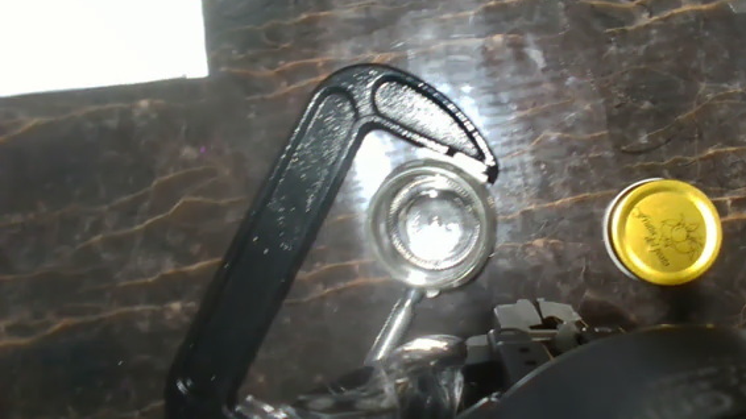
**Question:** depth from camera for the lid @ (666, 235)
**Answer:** 0.392 metres

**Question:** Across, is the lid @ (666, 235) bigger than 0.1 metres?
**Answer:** No

